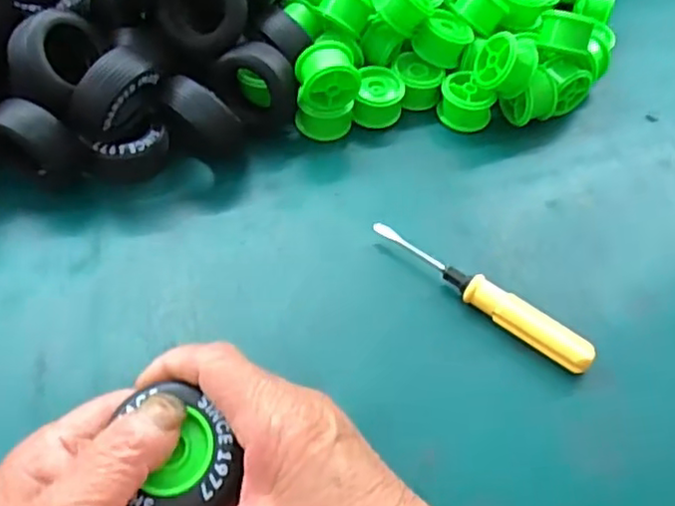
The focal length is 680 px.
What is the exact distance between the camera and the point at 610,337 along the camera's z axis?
0.339 m

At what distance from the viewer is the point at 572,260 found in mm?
364

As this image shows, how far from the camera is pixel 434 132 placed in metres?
0.414

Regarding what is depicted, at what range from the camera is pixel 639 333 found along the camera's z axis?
34.2cm

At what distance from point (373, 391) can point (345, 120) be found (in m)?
0.169

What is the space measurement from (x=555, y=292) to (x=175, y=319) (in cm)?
19.4

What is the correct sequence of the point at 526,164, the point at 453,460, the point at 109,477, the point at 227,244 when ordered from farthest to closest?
1. the point at 526,164
2. the point at 227,244
3. the point at 453,460
4. the point at 109,477

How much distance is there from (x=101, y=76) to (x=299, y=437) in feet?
0.691

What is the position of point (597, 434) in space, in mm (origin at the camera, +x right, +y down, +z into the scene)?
(120, 84, 310)

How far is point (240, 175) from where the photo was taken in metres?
0.388

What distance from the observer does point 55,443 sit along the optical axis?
23.5cm

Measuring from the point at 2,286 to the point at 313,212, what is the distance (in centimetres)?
15.9

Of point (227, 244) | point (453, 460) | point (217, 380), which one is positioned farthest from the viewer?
point (227, 244)

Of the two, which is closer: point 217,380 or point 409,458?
point 217,380

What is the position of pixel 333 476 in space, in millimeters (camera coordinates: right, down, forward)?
(-1, 72, 219)

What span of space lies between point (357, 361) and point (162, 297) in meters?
0.102

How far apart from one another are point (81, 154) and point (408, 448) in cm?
22.3

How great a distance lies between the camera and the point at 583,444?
0.308 metres

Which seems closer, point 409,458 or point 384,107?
point 409,458

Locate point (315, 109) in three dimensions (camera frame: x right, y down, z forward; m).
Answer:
(-0.013, -0.083, 0.391)

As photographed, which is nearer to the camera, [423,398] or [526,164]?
[423,398]

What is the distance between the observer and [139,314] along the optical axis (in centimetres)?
33.0

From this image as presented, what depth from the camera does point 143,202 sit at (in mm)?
373
